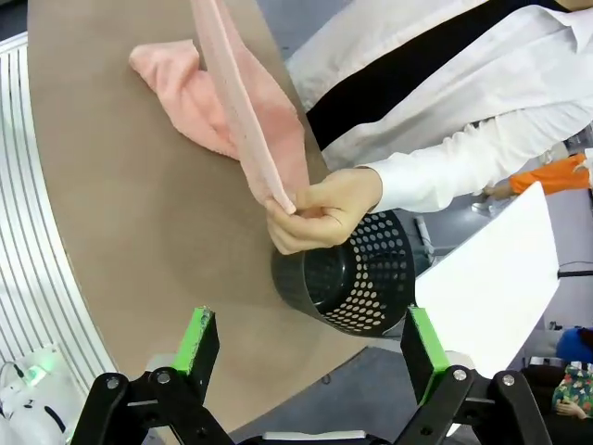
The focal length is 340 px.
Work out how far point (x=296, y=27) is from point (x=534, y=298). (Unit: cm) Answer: A straight line from point (x=296, y=27) to point (x=534, y=298) would be 205.3 centimeters long.
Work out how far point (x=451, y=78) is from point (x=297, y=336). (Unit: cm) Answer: A straight line from point (x=451, y=78) to point (x=297, y=336) would be 59.5 centimeters long.
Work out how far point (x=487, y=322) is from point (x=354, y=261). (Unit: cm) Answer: A straight line from point (x=487, y=322) to point (x=354, y=261) would be 67.3 centimeters long.
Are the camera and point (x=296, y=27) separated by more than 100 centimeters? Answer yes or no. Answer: yes
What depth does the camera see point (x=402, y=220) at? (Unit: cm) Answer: Point (x=402, y=220) is at a depth of 205.8 centimeters.
